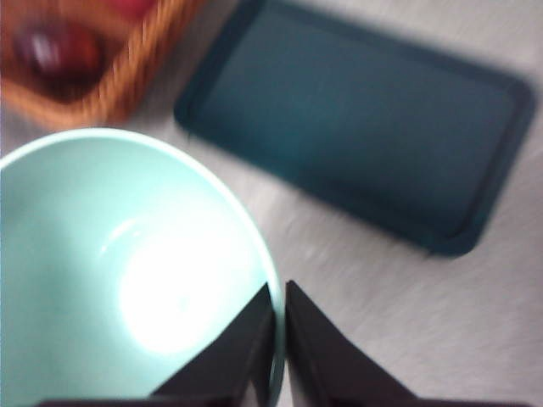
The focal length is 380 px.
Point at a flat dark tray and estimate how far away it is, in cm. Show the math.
Location: (356, 126)
Edges: (214, 41), (506, 180)
Span in the image = √((506 − 214)² + (180 − 41)²) = 323 px
True span ≈ 27.0 cm
Depth = focal length × true span ÷ span in the image = 380 × 27.0 ÷ 323 = 31.8 cm
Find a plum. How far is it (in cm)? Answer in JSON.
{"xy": [59, 50], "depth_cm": 31.6}
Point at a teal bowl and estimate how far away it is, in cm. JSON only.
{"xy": [111, 270], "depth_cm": 16.9}
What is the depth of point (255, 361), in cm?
8.1
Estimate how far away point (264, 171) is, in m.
0.312
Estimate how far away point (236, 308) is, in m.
0.155
